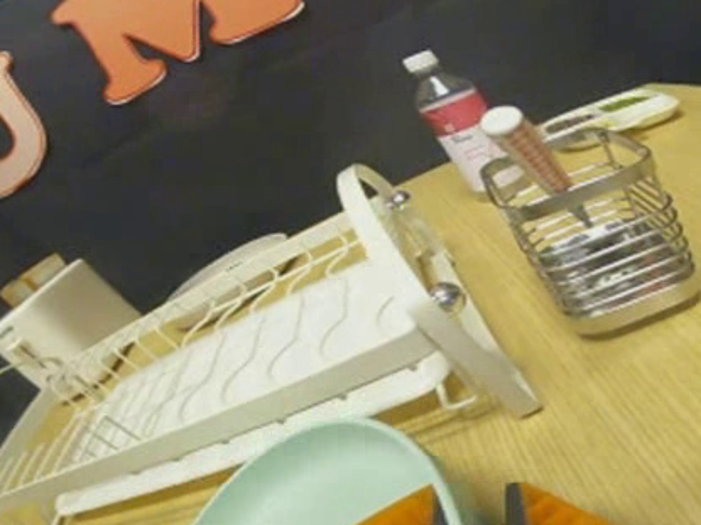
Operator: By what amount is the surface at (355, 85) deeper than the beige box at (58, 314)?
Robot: 16.7 centimetres.
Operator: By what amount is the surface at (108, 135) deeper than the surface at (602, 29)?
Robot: 11.1 centimetres.
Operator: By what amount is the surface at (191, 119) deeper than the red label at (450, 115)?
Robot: 32.0 centimetres.
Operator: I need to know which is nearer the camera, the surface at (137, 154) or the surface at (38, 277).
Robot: The surface at (38, 277).
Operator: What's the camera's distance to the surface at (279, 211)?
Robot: 87.8 centimetres.
